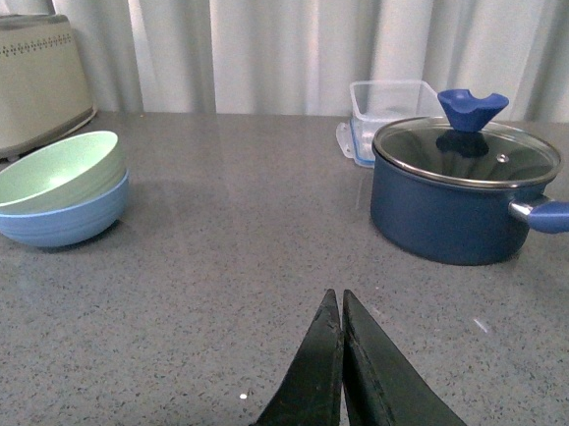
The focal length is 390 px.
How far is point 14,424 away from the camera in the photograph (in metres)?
0.23

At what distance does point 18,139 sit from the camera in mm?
565

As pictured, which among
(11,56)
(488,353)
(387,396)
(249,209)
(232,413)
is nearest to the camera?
(387,396)

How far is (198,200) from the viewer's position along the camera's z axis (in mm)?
463

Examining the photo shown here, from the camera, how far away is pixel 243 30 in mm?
678

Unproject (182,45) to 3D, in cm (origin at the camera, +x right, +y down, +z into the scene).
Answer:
(-18.5, -30.4, 71.1)

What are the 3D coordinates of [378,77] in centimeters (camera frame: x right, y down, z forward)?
(17.0, -24.6, 69.9)

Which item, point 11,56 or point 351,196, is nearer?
point 351,196

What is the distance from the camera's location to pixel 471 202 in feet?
1.01

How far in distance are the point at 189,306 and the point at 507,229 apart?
0.888 ft

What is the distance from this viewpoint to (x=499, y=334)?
278mm

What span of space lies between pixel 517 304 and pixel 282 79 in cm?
57.1

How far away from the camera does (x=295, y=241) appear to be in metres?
0.39

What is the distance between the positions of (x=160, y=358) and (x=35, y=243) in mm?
178

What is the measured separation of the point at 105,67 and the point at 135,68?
0.05 metres

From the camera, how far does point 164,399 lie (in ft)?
0.79

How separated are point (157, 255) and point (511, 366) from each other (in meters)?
0.30

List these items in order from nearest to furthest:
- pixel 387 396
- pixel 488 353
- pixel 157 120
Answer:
pixel 387 396 → pixel 488 353 → pixel 157 120

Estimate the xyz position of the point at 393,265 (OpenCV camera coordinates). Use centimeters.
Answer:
(9.8, 4.7, 35.0)

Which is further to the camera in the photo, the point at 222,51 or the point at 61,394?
the point at 222,51

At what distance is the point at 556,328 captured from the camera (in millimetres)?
281

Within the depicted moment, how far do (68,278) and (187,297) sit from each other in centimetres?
11.4

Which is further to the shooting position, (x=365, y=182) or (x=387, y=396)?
(x=365, y=182)
